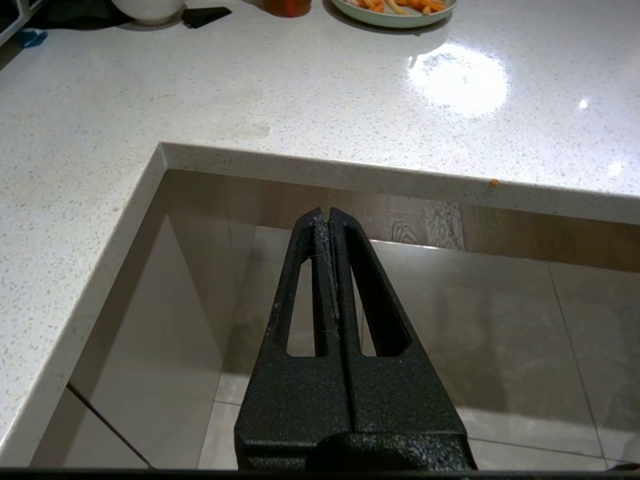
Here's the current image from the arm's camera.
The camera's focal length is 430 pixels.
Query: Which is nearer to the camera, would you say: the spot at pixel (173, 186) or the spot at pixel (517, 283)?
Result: the spot at pixel (173, 186)
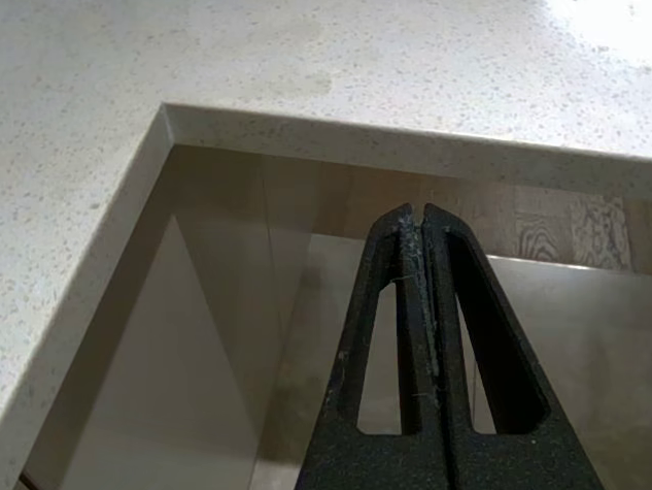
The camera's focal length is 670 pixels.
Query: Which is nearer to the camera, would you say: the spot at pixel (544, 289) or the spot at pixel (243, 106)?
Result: the spot at pixel (243, 106)
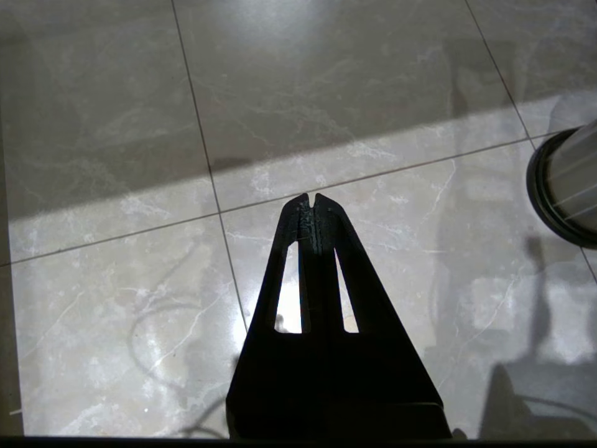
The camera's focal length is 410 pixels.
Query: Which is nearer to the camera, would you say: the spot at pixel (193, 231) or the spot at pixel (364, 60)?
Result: the spot at pixel (193, 231)
